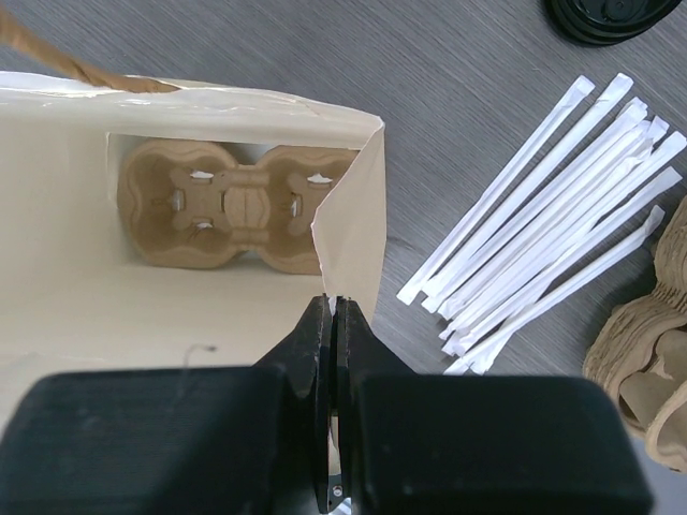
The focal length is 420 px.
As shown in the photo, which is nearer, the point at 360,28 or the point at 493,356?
the point at 360,28

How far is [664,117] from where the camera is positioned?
342 millimetres

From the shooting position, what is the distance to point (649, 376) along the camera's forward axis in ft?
0.992

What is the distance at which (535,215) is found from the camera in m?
0.363

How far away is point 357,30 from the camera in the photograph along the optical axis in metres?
0.346

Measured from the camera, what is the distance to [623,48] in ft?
1.096

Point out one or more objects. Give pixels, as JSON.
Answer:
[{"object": "paper bag", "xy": [161, 311]}]

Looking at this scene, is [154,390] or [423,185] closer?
[154,390]

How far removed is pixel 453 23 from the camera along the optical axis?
0.339 metres

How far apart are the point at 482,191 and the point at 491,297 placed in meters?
0.096

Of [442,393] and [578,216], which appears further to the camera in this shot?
[578,216]

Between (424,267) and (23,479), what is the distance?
36.8 centimetres

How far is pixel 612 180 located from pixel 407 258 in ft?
0.600

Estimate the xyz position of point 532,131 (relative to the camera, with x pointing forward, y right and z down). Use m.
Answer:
(0.353, 0.159, -0.106)

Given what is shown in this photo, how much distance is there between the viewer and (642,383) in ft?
0.994

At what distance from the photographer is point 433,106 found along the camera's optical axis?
1.164 feet

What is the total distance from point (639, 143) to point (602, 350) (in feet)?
0.566

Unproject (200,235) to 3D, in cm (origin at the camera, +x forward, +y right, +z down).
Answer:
(28.3, -9.8, -1.5)
